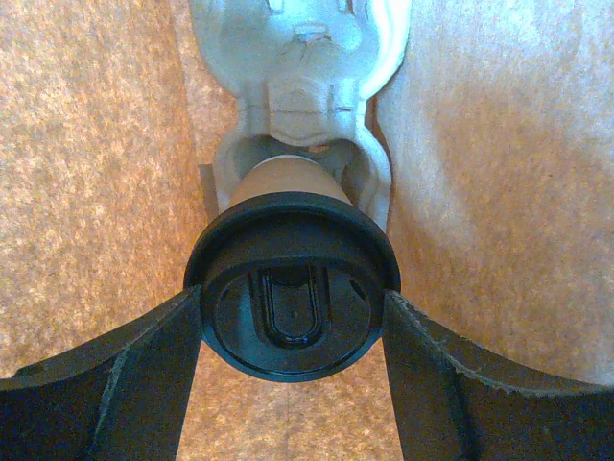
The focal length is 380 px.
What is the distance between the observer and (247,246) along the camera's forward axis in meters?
0.130

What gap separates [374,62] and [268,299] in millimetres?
151

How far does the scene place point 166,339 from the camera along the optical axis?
0.103 metres

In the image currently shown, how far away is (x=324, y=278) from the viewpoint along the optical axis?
0.137 metres

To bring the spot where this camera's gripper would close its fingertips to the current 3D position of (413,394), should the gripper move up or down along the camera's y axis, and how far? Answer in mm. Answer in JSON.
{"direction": "down", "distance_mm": 18}

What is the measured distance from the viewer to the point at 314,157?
0.796 ft

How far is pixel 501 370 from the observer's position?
2.82 inches

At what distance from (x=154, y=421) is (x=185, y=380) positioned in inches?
0.94

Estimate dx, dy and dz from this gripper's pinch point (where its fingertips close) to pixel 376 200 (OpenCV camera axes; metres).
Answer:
(0.050, -0.046, 0.098)

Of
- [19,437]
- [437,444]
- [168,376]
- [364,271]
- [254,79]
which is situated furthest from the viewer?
[254,79]

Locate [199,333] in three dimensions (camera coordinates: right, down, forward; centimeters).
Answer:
(-4.1, 3.6, 13.4)

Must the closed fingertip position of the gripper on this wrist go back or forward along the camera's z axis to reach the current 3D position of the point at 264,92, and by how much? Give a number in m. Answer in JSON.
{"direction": "forward", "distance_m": 0.073}

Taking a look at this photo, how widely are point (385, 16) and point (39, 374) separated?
0.217 meters

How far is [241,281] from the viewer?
0.136 metres

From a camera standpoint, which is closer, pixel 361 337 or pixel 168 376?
pixel 168 376

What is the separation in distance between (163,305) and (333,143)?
0.160 meters

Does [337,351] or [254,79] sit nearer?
[337,351]

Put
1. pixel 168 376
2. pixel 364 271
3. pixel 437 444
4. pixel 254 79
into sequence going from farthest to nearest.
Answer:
pixel 254 79
pixel 364 271
pixel 168 376
pixel 437 444

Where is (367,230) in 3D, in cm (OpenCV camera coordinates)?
(2.0, -0.1, 14.0)

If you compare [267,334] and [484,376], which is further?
[267,334]

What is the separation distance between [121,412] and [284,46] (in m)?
0.205

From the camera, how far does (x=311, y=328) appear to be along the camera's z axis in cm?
14.6

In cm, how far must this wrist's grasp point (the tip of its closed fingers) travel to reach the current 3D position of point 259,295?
1.6

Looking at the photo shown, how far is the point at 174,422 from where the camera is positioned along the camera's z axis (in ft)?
0.360

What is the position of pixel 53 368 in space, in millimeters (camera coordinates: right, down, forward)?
(-50, 26, 71)

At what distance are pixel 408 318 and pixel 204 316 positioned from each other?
0.073 m

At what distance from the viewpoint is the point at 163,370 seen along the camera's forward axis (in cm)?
10.1
